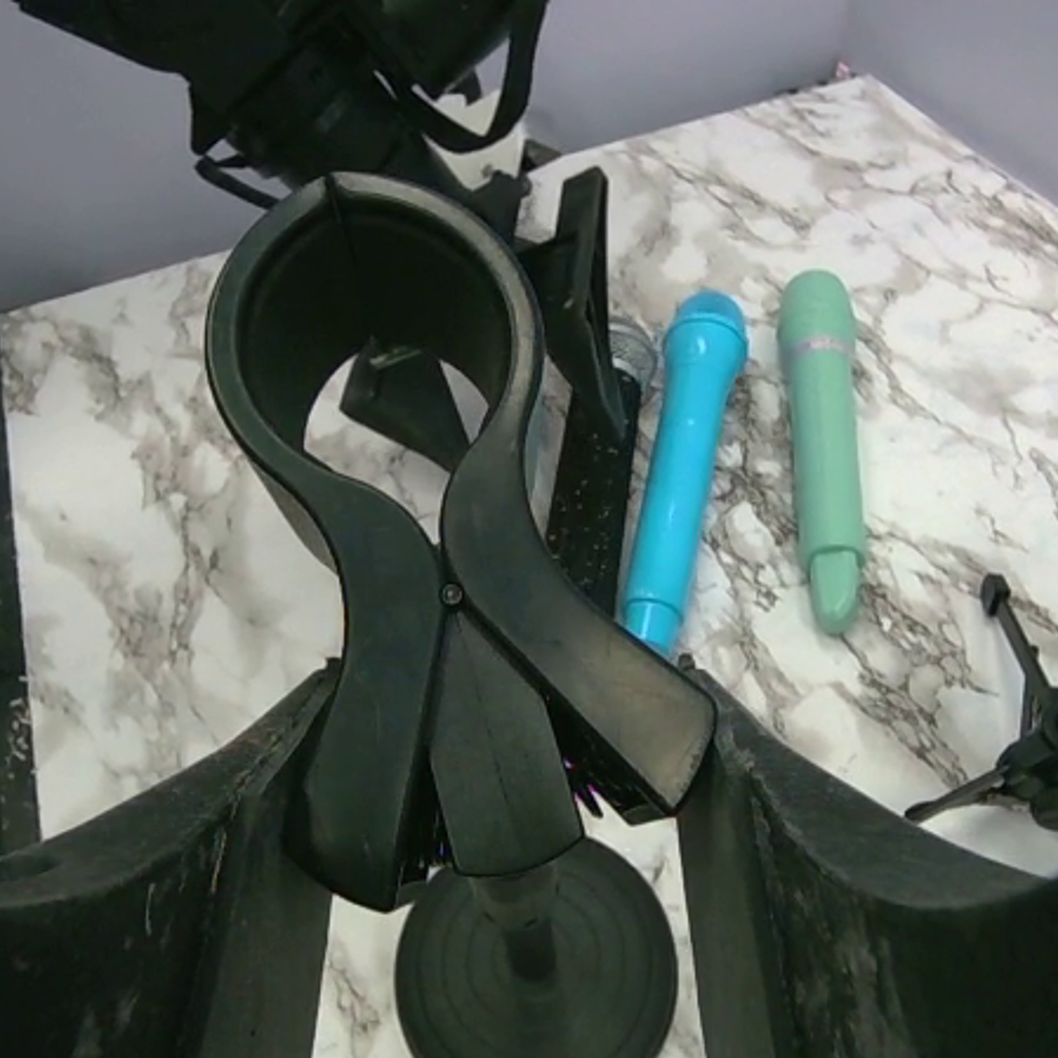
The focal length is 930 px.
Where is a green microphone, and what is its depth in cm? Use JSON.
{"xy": [816, 328], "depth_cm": 51.7}
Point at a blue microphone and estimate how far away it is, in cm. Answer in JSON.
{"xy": [705, 335], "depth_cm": 51.2}
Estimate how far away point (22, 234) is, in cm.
63.8
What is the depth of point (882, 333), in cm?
57.3
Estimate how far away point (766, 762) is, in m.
0.103
